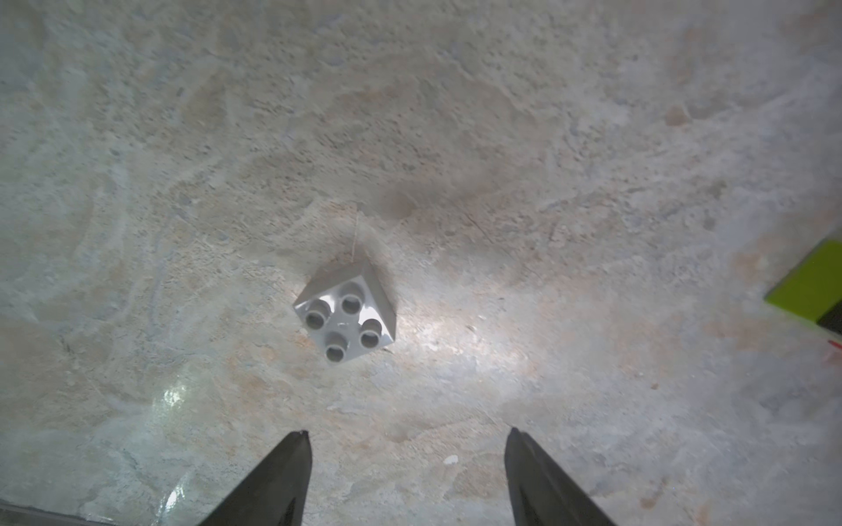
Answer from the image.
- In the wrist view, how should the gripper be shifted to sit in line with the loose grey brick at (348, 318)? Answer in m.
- Left 0.024 m; up 0.022 m
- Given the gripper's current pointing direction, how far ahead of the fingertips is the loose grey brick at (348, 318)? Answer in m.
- 0.034 m
